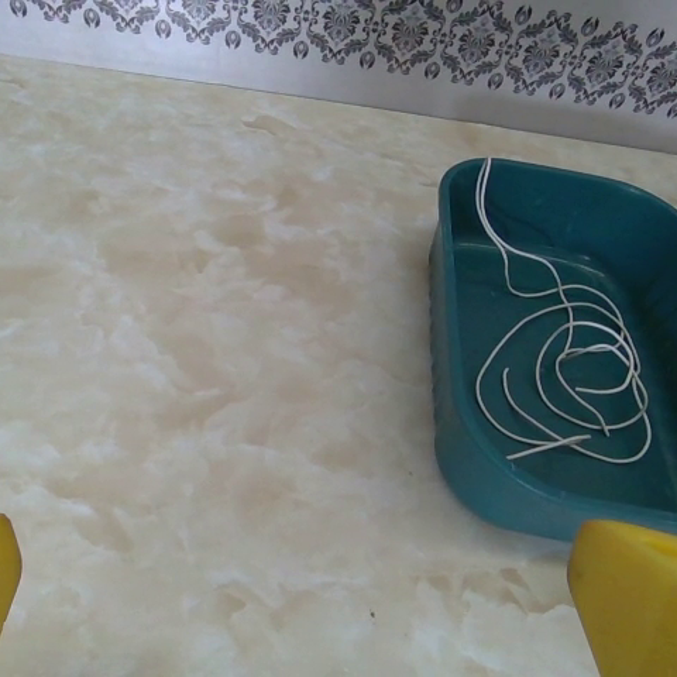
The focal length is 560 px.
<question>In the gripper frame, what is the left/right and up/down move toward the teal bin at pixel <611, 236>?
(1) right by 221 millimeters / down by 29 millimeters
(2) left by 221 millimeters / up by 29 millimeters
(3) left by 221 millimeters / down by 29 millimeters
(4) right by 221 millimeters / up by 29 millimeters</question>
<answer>(1) right by 221 millimeters / down by 29 millimeters</answer>
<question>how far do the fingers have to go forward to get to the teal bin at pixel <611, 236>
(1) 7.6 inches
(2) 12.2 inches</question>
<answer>(2) 12.2 inches</answer>
